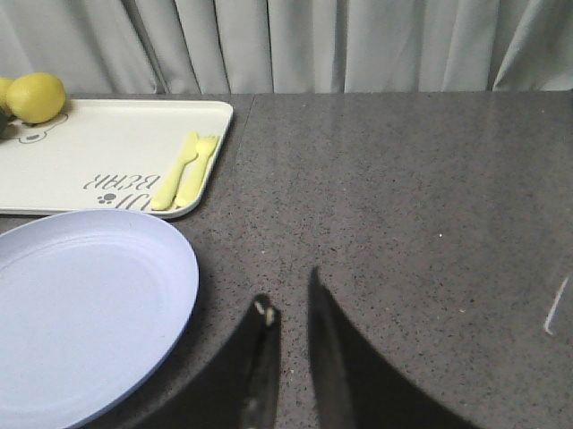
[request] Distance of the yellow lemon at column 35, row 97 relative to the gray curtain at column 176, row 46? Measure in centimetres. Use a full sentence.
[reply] Taking depth into account, the gray curtain at column 176, row 46 and the yellow lemon at column 35, row 97 are 21.2 cm apart.
